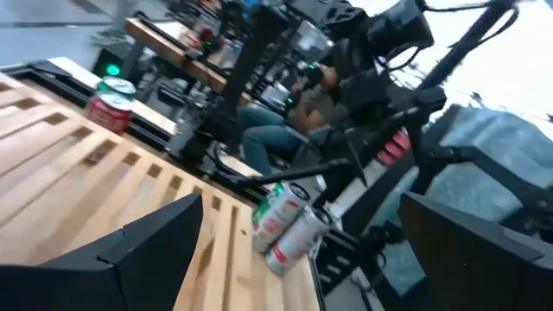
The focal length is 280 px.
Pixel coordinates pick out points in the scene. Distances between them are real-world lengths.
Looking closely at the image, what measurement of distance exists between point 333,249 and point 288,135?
1.38m

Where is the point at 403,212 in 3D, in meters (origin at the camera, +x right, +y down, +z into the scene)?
(0.047, 0.020, 0.105)

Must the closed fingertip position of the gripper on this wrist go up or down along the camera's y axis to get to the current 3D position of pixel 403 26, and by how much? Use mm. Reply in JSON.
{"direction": "up", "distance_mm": 184}

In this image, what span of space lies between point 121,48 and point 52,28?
4.802ft

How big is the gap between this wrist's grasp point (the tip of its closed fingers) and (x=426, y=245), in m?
0.04

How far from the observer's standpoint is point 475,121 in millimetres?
2221

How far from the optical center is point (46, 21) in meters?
2.74

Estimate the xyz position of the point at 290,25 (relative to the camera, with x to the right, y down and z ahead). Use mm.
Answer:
(28, -295, 621)

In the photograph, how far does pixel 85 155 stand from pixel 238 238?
0.18m

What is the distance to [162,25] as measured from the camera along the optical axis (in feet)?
5.95

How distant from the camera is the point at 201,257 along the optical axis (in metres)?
0.27

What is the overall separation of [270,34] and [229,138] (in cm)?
25.0

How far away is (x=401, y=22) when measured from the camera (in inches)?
13.74

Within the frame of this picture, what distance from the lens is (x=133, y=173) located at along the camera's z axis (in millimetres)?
295

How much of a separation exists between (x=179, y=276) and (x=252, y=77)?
0.60 metres

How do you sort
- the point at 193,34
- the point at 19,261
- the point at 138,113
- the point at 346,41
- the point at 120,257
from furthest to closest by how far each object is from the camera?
the point at 193,34, the point at 138,113, the point at 346,41, the point at 19,261, the point at 120,257

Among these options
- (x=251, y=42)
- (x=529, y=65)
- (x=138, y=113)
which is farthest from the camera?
(x=529, y=65)

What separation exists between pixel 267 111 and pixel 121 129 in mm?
1639

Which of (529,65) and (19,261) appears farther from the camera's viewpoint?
(529,65)

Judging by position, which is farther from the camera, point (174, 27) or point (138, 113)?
point (174, 27)

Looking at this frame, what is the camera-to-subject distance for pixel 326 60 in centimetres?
43.2

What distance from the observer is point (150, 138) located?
0.67 meters

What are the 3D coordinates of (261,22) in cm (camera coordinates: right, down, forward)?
(-3.7, -29.5, 60.5)

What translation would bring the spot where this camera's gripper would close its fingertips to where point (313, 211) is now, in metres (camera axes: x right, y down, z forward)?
(0.058, 0.086, 0.441)

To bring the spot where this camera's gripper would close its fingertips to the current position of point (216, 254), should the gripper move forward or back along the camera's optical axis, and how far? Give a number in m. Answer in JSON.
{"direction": "forward", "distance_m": 0.170}

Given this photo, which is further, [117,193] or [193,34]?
[193,34]

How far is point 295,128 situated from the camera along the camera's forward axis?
2140 mm
